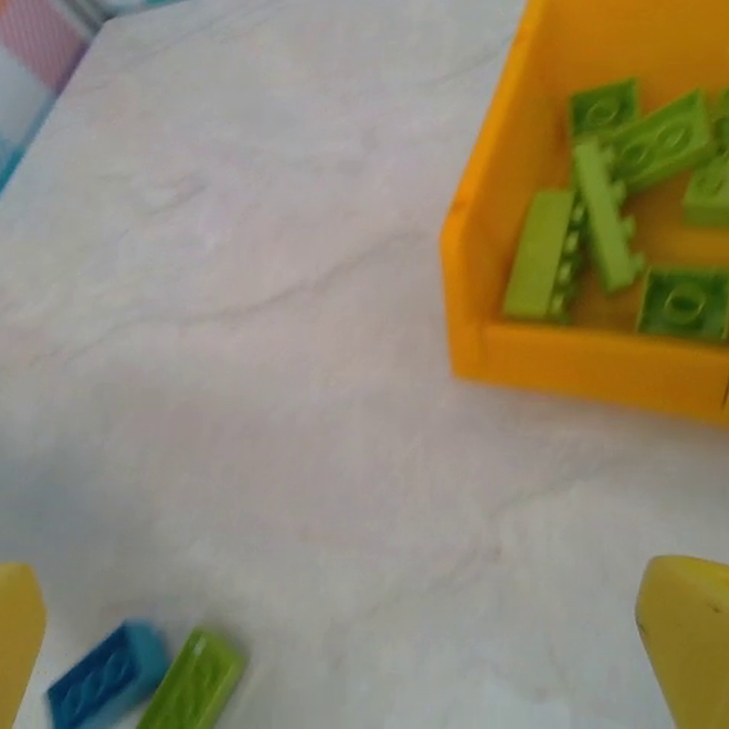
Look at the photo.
Question: How far does the smooth orange bin at (682, 43) sit to either side of the jaws in cm? Just the number. Use signs: + is right.
Answer: 15.3

Question: Relative to the gripper, how far over to the left or right is the glossy blue brick at (119, 674) in cm? Just the number. Use signs: + is right.
Answer: -10.6

Question: Up or down relative to the camera picture to get the arm pointing at the smooth orange bin at (682, 43)?
Answer: up

Question: How far must the jaws travel forward to reach the level of the smooth orange bin at (682, 43) in cm? Just the number.
Answer: 23.0

